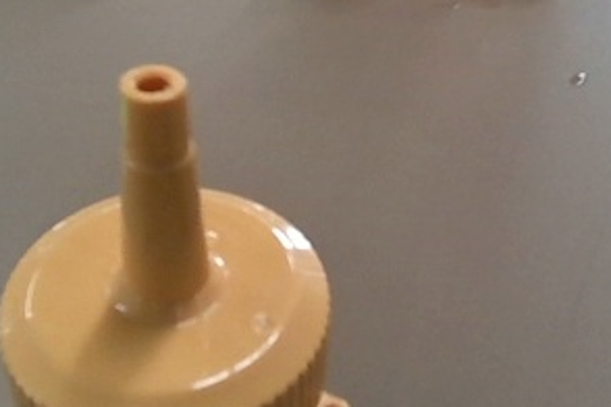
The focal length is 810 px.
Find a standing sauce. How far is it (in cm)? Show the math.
Position in the image: (171, 376)
Edges: (13, 393), (327, 340)
Size in pixels = √((327 − 13)² + (393 − 340)²) = 318 px
Actual size ≈ 4.8 cm
Distance from the camera = focal length × actual size ÷ size in pixels = 810 × 4.8 ÷ 318 = 12.2 cm
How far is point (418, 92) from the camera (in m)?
0.437
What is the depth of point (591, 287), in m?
0.314
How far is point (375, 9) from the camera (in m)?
0.516
